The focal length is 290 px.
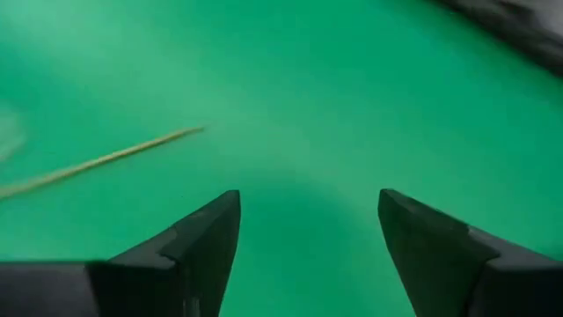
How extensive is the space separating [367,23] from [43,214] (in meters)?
0.317

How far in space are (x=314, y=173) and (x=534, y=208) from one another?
174mm

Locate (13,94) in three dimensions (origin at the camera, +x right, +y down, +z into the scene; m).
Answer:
(-0.233, -0.054, 0.247)

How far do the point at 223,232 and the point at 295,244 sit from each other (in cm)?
14.7

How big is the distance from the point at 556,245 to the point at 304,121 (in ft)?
0.707

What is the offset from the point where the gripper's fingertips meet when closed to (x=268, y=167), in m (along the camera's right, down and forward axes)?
(-0.020, -0.010, 0.124)

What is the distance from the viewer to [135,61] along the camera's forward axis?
9.81 inches

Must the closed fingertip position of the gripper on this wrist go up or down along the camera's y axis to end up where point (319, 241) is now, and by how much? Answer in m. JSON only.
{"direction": "down", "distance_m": 0.048}

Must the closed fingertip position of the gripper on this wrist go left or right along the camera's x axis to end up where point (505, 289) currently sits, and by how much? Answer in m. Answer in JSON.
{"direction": "right", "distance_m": 0.032}

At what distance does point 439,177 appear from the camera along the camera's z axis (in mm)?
227

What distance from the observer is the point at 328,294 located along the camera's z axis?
0.218 meters

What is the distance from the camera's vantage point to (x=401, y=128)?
23.4 cm

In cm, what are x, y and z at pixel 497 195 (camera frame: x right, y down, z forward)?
(17.3, 3.1, 22.4)

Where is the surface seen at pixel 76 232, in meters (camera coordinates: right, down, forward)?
(-0.166, 0.061, 0.230)

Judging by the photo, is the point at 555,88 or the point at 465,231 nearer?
the point at 465,231

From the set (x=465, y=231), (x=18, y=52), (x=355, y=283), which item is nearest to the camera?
(x=465, y=231)

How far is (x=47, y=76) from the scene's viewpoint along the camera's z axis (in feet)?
0.817

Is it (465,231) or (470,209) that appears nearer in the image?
(465,231)

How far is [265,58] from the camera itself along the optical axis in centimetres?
24.6

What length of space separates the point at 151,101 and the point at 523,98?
1.026 feet

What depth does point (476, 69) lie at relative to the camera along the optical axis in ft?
0.785

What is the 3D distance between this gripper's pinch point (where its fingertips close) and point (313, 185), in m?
0.122

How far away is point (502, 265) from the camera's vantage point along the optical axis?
56 millimetres

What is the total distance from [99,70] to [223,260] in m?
0.239

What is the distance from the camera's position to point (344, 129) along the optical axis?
0.773 ft

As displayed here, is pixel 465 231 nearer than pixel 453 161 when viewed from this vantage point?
Yes

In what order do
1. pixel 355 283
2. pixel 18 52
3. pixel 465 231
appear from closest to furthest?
pixel 465 231
pixel 355 283
pixel 18 52
